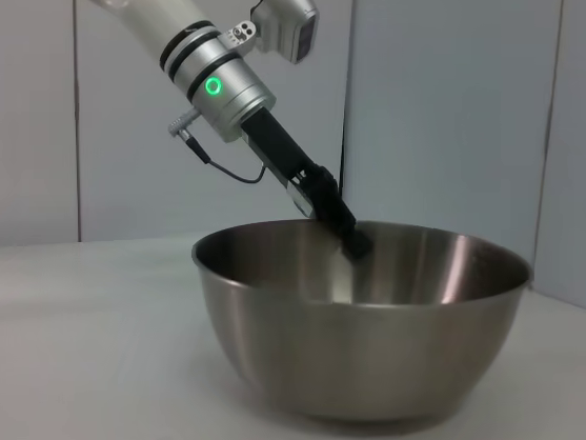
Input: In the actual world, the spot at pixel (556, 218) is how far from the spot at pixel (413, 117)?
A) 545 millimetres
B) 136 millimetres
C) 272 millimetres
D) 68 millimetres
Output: C
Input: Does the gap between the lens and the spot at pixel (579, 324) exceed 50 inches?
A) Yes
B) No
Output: B
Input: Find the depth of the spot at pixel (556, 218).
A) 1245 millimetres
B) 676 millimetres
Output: B
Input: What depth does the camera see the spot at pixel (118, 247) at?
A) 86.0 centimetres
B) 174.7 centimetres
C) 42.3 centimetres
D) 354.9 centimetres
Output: A
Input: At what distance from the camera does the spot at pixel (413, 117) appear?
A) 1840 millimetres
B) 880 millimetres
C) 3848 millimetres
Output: B
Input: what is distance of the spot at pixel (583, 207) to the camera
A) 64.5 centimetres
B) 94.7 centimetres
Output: A
